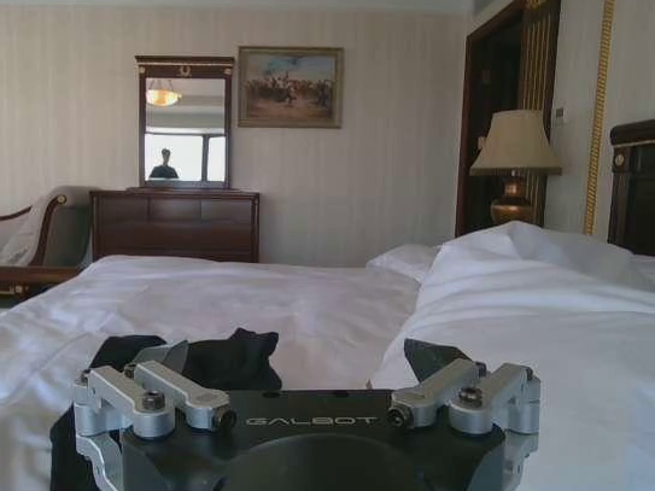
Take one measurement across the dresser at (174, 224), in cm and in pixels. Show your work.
True span ≈ 110.5 cm
Edges: (92, 223), (256, 226)
Span in the image = √((256 - 92)² + (226 - 223)²) = 164 px
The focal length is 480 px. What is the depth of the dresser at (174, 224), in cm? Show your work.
Distance from the camera = focal length × true span / span in the image = 480 × 110.5 / 164 = 323.4 cm
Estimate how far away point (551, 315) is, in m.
0.308
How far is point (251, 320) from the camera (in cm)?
98.1
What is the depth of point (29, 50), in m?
3.525
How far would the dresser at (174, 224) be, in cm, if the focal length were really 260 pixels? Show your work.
Distance from the camera = focal length × true span / span in the image = 260 × 110.5 / 164 = 175.2 cm
